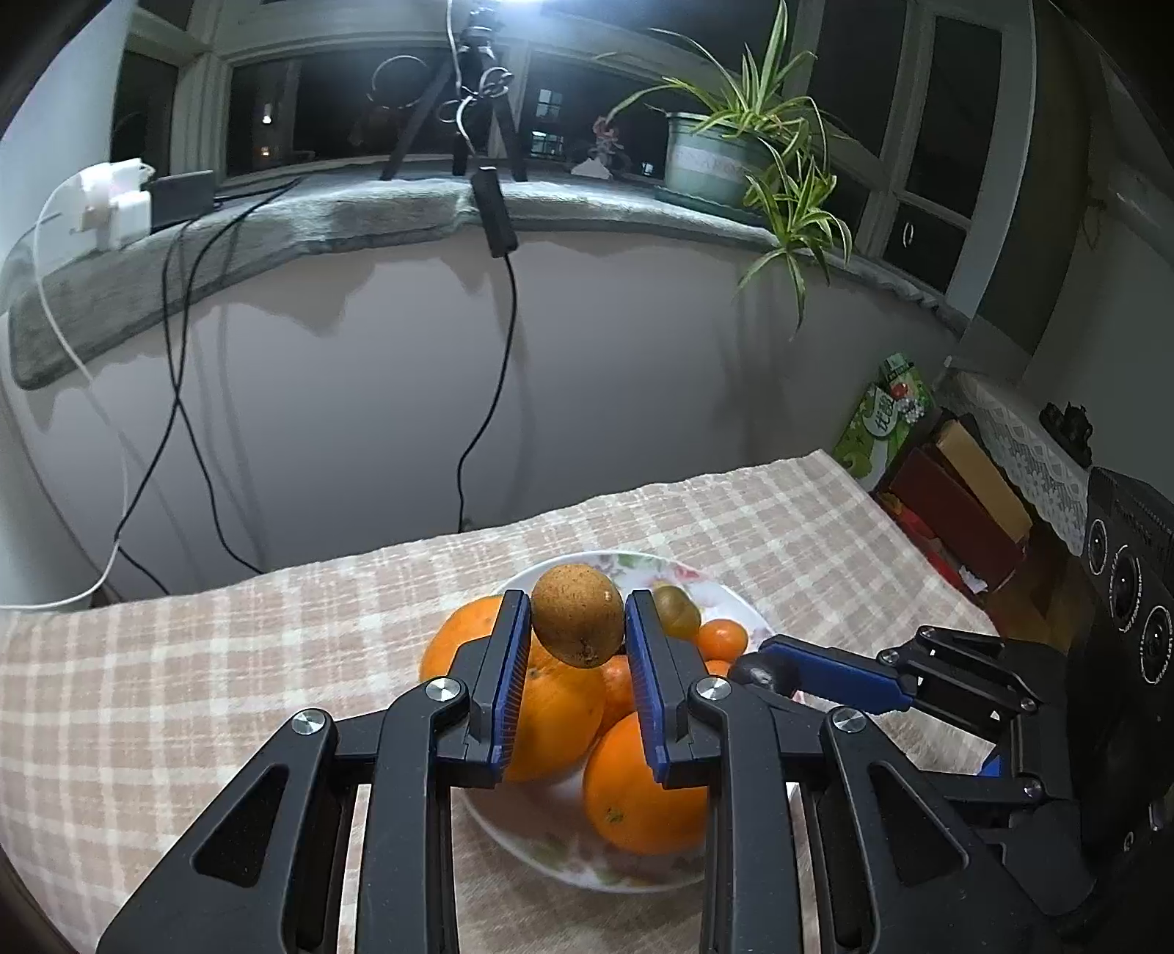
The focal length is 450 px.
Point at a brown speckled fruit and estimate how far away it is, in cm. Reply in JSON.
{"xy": [578, 613], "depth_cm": 11.3}
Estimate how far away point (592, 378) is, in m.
0.443
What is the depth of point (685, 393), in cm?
51.8
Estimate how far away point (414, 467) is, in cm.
41.8
